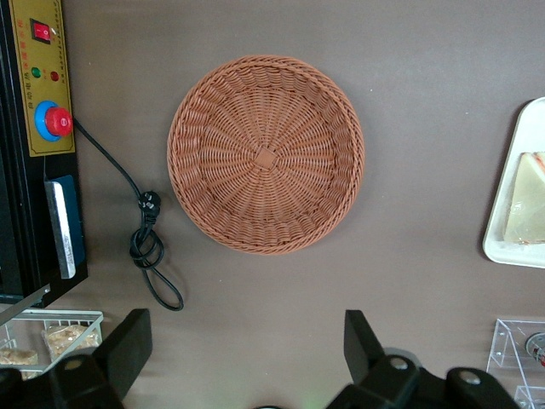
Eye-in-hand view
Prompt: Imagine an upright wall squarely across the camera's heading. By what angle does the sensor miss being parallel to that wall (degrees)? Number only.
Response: 76

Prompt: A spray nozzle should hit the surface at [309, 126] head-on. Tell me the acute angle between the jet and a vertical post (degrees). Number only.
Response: 1

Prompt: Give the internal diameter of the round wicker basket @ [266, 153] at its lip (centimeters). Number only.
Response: 27.3

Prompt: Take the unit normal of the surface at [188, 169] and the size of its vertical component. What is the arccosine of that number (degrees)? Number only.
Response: 59

